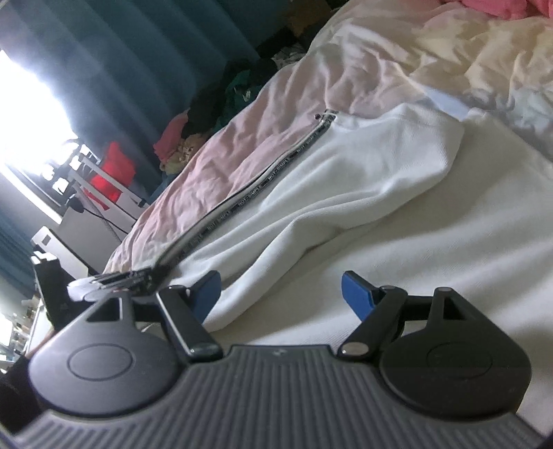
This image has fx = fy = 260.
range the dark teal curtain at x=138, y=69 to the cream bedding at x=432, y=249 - 160.9 centimetres
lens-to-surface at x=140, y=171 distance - 126.8 centimetres
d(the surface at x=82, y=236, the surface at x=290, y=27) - 195.7 centimetres
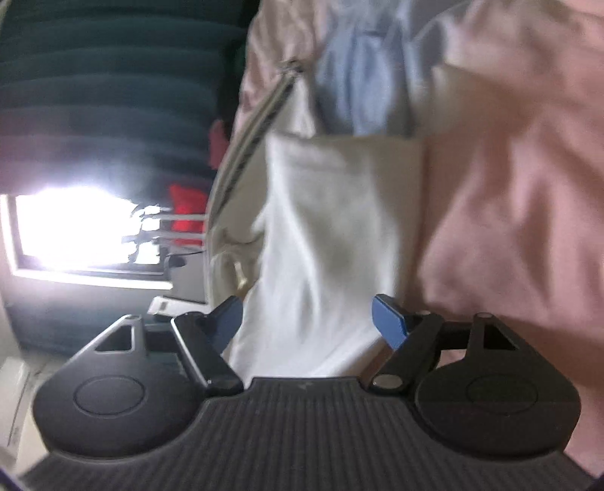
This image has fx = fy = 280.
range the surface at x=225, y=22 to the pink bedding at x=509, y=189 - 171.5 centimetres
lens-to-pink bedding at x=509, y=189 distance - 11.0 centimetres
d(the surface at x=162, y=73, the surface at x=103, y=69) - 38.9 centimetres
